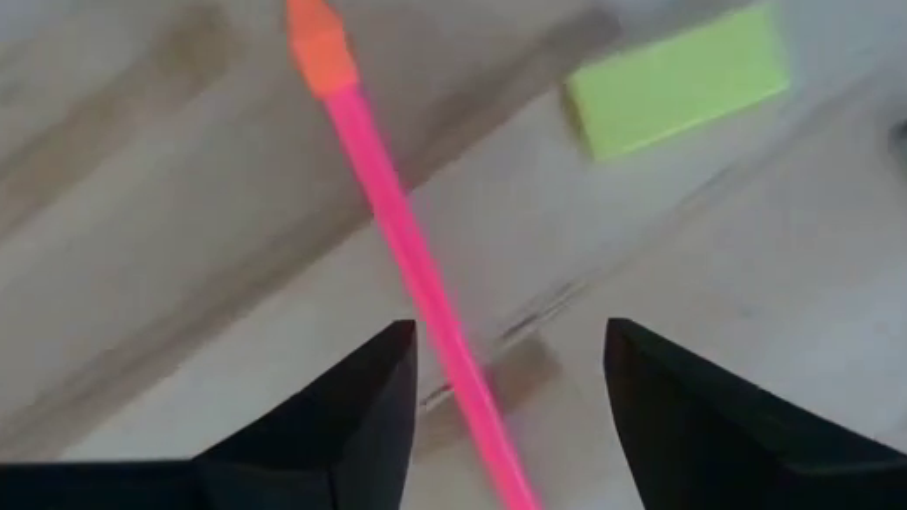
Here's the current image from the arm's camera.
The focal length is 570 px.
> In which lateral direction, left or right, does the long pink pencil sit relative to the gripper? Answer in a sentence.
The side of the gripper that the long pink pencil is on is the left.
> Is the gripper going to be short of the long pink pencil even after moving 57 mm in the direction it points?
No
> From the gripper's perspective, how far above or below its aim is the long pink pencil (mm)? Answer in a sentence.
In the tool frame, the up-or-down offset from the tool line to the long pink pencil is 56 mm up.
